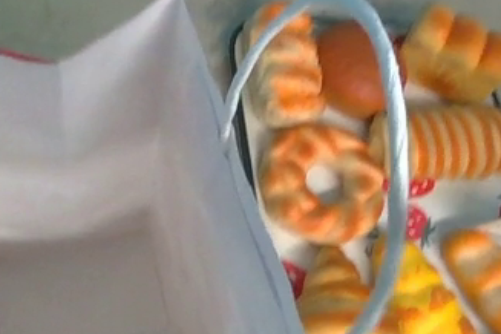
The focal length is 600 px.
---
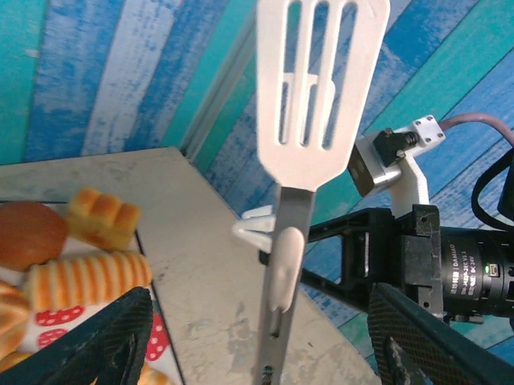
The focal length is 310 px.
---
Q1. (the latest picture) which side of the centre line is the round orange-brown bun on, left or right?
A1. Left.

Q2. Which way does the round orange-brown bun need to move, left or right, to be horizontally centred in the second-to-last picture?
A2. Left.

